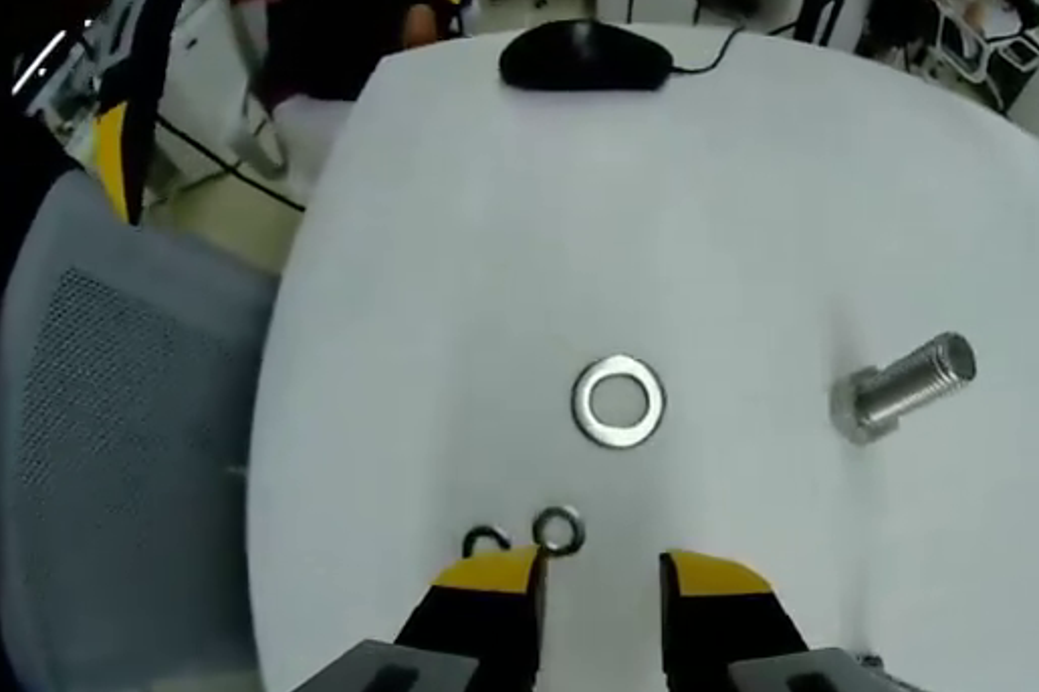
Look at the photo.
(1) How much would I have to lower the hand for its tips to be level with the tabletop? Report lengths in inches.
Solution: ~0.6 in
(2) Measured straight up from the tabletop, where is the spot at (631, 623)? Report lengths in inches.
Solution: ~0.0 in
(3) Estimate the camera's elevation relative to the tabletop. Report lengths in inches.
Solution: ~6.1 in
